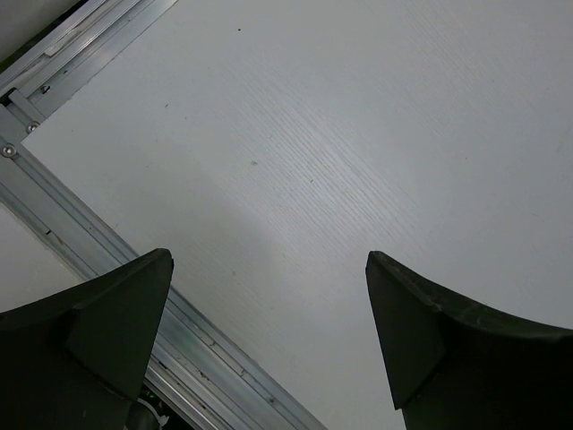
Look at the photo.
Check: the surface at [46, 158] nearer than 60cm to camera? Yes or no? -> yes
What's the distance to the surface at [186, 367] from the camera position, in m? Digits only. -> 0.328
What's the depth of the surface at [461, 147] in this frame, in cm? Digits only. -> 35.8
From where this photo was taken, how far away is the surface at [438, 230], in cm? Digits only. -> 35.3
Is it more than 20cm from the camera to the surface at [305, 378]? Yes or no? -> yes
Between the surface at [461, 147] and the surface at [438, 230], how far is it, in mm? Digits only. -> 89
